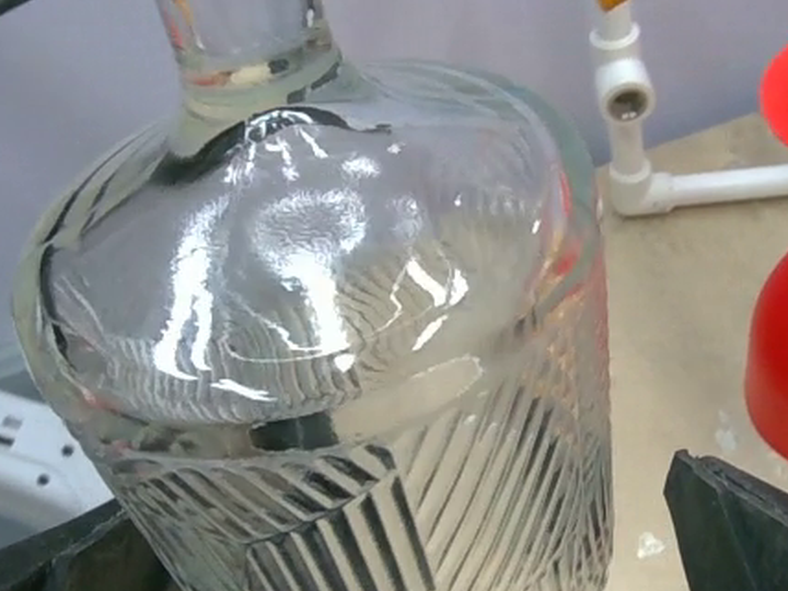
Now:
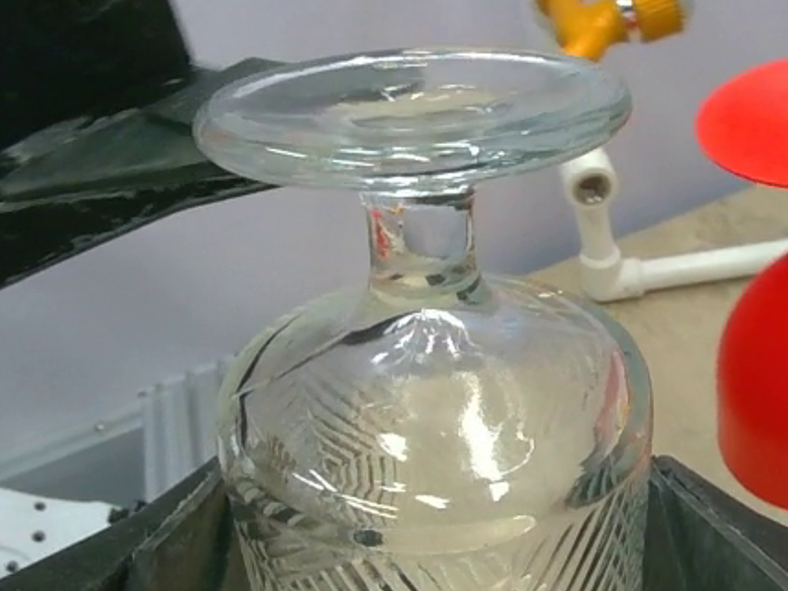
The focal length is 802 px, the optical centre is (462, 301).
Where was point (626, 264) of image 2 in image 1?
[656, 178]
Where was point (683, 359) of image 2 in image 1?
[708, 282]
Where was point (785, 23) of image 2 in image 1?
out of view
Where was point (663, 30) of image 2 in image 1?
out of view
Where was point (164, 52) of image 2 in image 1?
moved
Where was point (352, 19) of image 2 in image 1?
out of view
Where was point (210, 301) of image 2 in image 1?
hidden
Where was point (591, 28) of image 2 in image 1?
out of view
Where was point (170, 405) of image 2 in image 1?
hidden
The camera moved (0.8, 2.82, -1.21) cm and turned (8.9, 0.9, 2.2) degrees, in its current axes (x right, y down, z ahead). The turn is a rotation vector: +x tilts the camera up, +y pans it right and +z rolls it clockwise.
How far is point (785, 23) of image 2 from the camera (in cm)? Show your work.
Same point in image 1: out of view, so can't triangulate
Depth by eye ~ 69.6 cm
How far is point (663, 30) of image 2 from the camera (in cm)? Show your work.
Same point in image 1: out of view, so can't triangulate
Depth by eye ~ 41.7 cm
